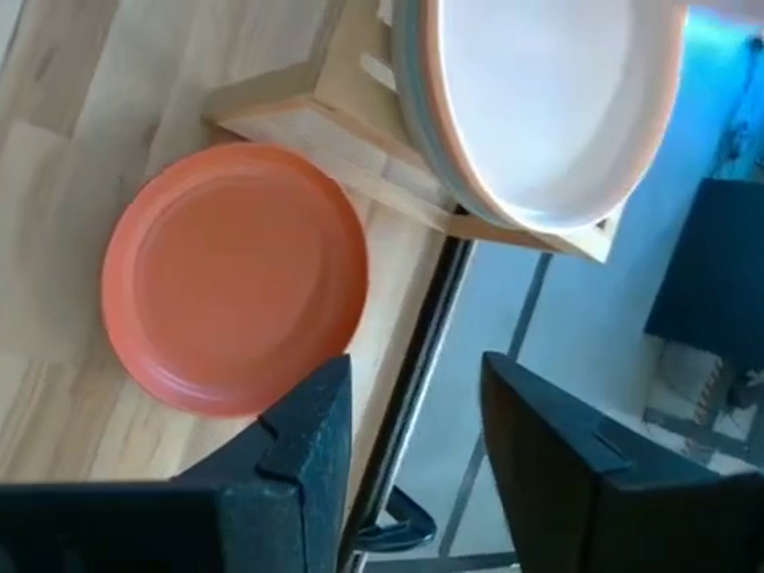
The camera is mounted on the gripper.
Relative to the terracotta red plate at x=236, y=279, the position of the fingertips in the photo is lower.
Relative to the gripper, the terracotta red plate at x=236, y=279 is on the left.
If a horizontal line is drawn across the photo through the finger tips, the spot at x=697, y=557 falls below it.
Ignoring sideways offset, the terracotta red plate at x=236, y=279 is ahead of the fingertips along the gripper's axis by 26.3 centimeters.
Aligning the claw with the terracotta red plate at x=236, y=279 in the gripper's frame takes 11.1 centimeters to the left and 7.3 centimeters down.
